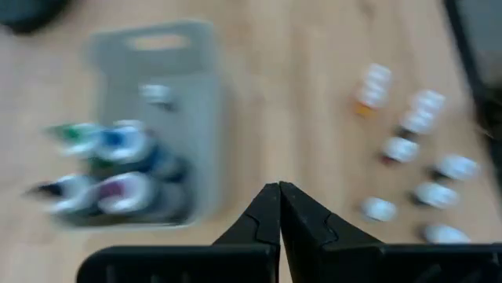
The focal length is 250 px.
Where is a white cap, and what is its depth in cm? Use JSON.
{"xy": [379, 209], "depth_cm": 24.5}
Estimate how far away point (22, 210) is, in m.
0.303
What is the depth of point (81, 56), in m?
0.362
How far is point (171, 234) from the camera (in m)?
0.271
